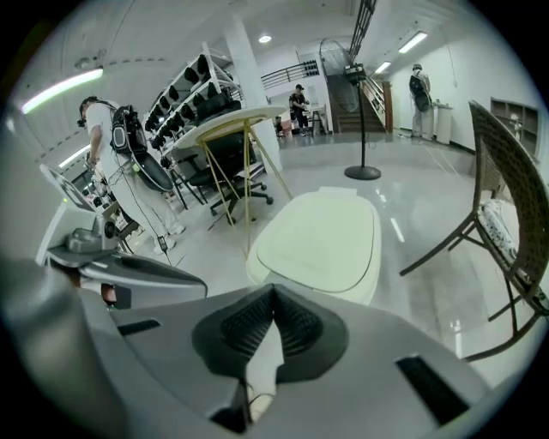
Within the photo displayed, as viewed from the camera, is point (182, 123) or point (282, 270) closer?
point (282, 270)

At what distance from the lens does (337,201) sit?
0.274 metres

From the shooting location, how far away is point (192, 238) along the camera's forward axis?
1.082 metres

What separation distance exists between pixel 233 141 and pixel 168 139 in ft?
5.784

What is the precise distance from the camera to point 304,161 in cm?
180.4

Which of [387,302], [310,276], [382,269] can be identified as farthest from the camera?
[382,269]

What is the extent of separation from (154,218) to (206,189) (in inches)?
51.29

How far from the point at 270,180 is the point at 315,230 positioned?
1.569 meters

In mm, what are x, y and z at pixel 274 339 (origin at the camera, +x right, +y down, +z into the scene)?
(-5, 462, 416)

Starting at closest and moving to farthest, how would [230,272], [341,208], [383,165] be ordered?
[341,208]
[230,272]
[383,165]

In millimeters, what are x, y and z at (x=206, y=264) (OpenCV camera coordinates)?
(-467, 277, 801)

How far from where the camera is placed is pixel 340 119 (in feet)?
8.593

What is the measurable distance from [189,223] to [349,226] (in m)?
1.610

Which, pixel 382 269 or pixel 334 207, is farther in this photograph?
pixel 382 269

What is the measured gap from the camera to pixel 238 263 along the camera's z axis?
2.469 ft

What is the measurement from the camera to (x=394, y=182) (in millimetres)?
1002

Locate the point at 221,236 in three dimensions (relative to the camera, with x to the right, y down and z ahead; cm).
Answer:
(-43.3, 10.2, 100.6)

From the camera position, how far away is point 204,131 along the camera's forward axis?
348mm

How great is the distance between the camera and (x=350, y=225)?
21.7 cm

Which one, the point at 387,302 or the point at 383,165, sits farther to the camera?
the point at 383,165

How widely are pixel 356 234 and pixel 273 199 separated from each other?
40.31 inches

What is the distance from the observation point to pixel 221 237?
995 mm

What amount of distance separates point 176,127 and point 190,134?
206.0 cm
